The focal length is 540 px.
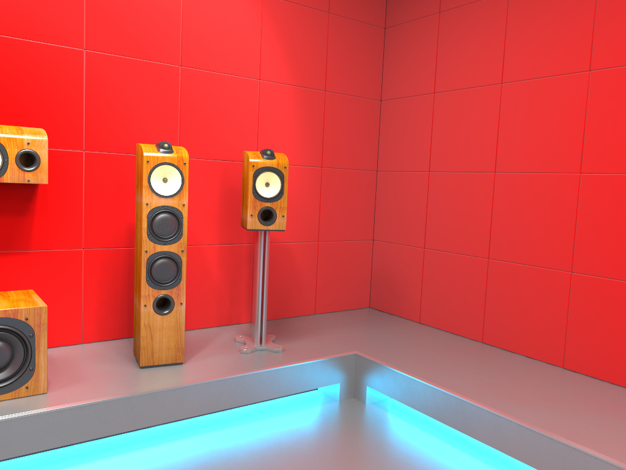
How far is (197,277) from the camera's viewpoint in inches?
125

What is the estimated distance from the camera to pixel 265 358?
9.00ft

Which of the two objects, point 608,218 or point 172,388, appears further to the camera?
point 608,218

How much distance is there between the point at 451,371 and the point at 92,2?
2.55m

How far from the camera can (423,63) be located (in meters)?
3.53

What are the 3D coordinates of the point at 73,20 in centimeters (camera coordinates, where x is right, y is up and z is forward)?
(-118, 105, 266)

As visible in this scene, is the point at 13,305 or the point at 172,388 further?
the point at 172,388

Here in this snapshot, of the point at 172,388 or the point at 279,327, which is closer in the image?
the point at 172,388

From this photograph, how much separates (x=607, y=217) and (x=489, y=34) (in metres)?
1.26

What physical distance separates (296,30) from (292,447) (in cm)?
244

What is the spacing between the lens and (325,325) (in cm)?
343

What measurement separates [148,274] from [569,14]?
2.44 meters

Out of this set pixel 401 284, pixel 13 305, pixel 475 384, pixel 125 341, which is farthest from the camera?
pixel 401 284

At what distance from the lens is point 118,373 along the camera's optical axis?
2446 mm

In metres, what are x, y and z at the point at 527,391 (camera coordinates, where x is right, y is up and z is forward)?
(0.97, -0.71, 2.44)

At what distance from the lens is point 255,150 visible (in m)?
3.32

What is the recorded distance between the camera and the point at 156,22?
2892 mm

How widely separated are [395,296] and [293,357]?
1225mm

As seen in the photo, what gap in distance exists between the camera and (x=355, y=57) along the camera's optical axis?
369cm

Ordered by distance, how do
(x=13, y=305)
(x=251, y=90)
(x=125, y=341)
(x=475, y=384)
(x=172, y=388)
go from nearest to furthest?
(x=13, y=305) < (x=172, y=388) < (x=475, y=384) < (x=125, y=341) < (x=251, y=90)

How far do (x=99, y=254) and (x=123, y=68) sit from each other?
98 centimetres

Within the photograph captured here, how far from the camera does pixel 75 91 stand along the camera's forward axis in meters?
2.69

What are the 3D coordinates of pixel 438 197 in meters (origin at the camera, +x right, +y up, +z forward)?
(0.80, 0.24, 3.45)
